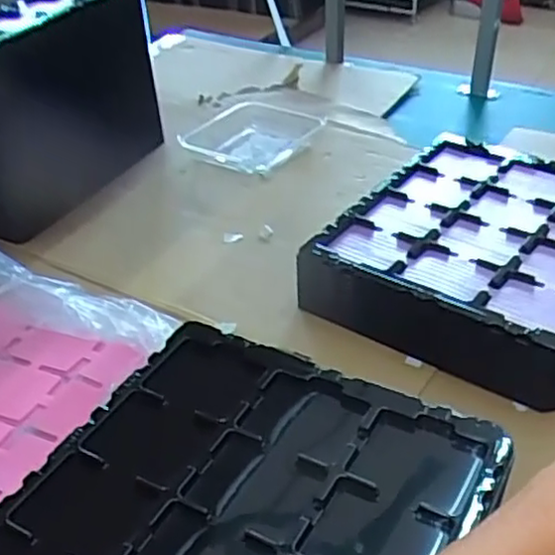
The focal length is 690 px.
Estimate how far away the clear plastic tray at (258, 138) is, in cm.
120.8
